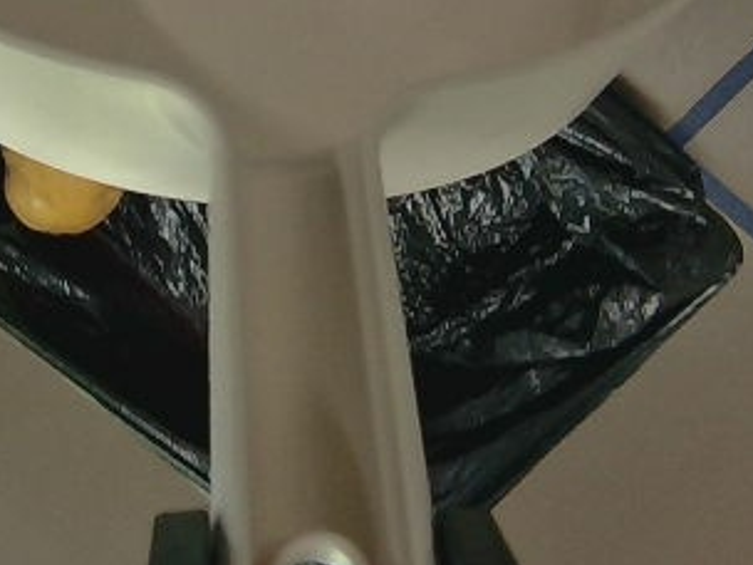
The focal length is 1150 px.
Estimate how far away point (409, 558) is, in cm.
14.1
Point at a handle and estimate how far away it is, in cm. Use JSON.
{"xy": [318, 459], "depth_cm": 15.3}
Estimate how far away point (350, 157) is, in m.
0.180
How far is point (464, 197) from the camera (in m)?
0.543
